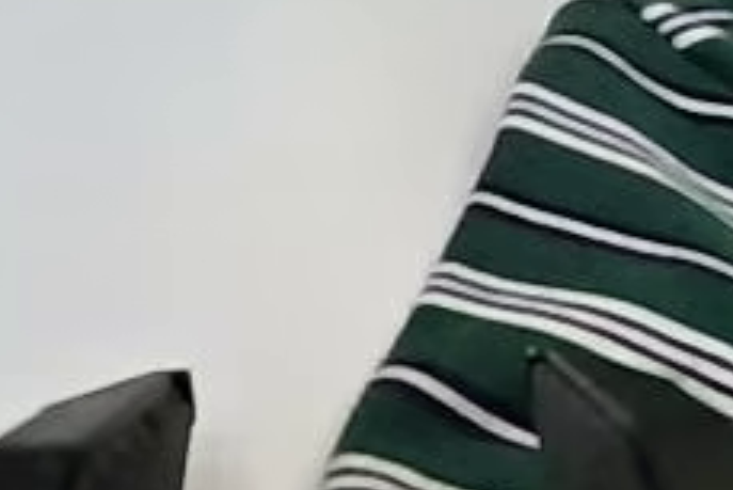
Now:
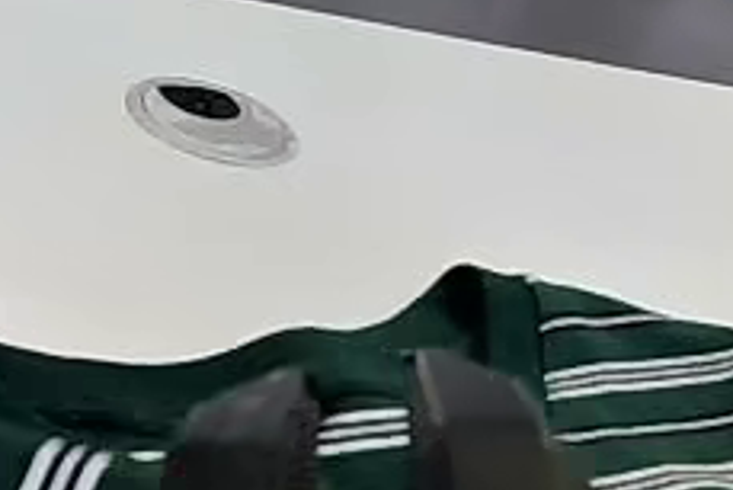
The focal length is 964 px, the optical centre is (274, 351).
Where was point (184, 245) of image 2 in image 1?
out of view
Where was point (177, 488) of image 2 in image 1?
on the gripper
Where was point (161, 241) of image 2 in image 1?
out of view
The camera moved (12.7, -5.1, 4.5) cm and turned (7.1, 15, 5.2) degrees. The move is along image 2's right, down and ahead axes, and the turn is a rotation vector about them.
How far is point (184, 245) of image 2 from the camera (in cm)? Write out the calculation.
In image 1: out of view, so can't triangulate
Estimated depth ≈ 30.1 cm
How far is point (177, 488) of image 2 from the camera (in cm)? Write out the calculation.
In image 1: it moves with the camera, so can't triangulate
Estimated depth ≈ 7.6 cm
